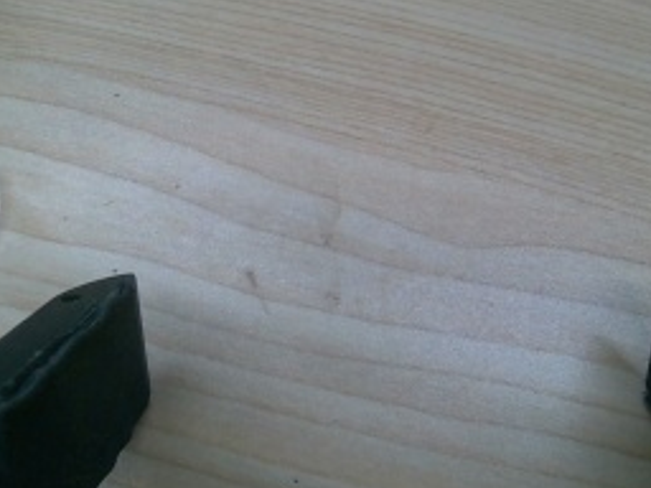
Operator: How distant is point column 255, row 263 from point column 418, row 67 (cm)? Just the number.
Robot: 6.4
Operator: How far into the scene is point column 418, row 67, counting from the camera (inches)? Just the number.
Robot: 5.3
